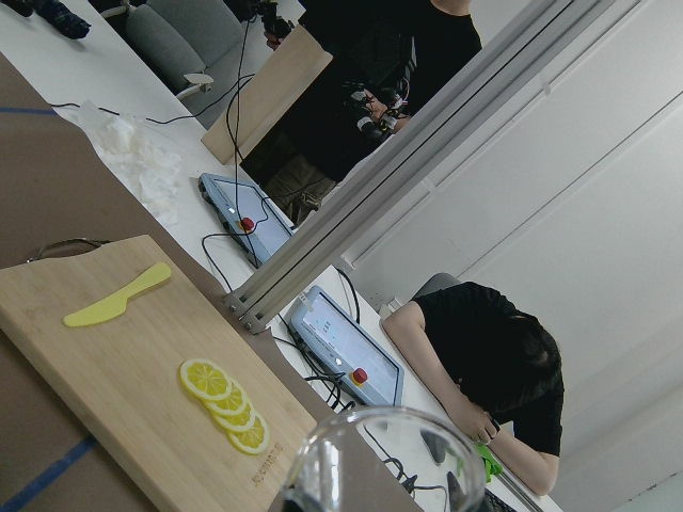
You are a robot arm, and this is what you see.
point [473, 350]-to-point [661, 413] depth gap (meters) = 0.80
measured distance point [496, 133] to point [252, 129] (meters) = 1.45
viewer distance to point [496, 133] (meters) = 2.33
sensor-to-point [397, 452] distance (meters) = 0.13
